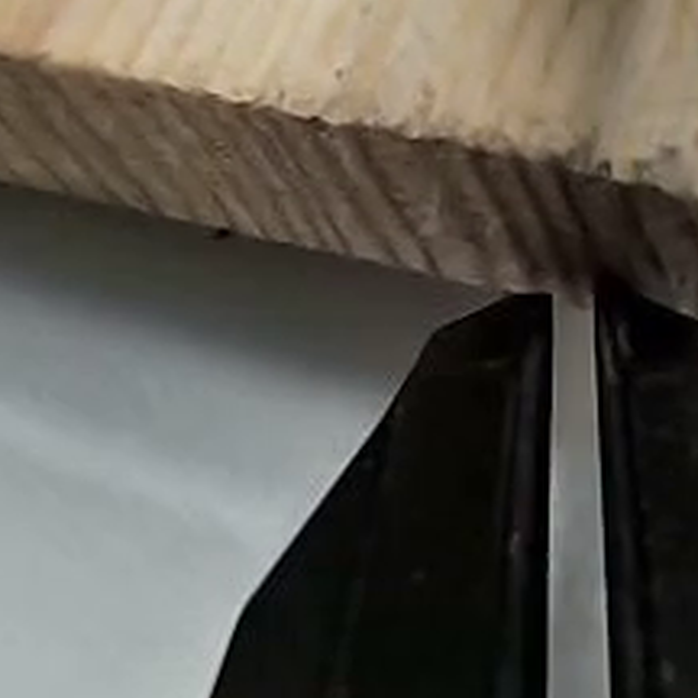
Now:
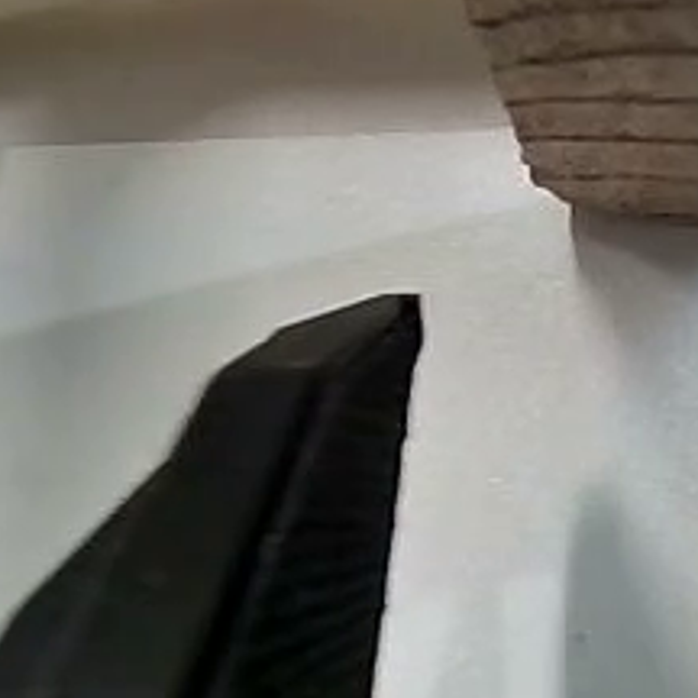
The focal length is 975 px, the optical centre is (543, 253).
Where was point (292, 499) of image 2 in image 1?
on the gripper
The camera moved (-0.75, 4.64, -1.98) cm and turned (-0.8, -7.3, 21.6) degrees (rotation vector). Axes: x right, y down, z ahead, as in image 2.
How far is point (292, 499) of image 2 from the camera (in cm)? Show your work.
Match in image 1: it moves with the camera, so can't triangulate
Depth by eye ~ 6.6 cm
